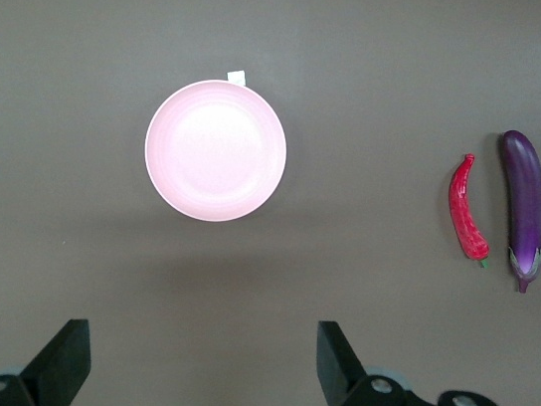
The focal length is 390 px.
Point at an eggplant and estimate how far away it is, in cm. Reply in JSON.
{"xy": [524, 205], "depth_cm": 55.9}
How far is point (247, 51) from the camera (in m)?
0.549
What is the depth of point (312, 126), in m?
0.565
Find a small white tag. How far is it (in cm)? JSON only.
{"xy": [236, 78], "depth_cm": 55.4}
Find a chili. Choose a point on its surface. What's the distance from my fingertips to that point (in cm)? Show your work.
Where the fingertips would meet: pixel (204, 329), depth ≈ 16.4 cm
Chili: pixel (467, 221), depth ≈ 57.3 cm
Forward = object depth - fingertip depth = 57.3 - 16.4 = 40.9 cm
Right of the fingertips ≈ 36.8 cm
Down from the fingertips ≈ -0.5 cm
Distance = √(forward² + right² + down²) = √(40.9² + 36.8² + (-0.5)²) = 55.0 cm
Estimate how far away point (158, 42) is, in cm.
54.5
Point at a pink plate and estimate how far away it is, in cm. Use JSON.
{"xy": [215, 150], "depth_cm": 56.2}
